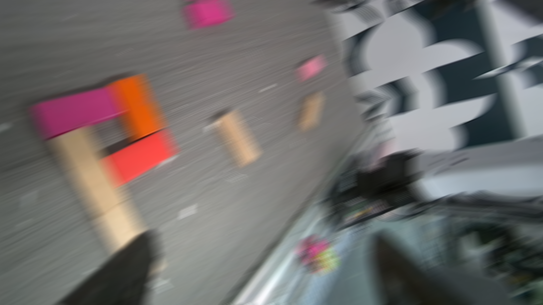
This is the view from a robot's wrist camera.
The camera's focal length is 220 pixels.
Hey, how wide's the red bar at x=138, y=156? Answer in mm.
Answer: 31mm
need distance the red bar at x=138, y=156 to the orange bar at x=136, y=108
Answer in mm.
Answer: 49mm
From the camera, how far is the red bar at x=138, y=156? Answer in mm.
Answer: 228mm
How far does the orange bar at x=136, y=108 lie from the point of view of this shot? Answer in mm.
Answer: 237mm
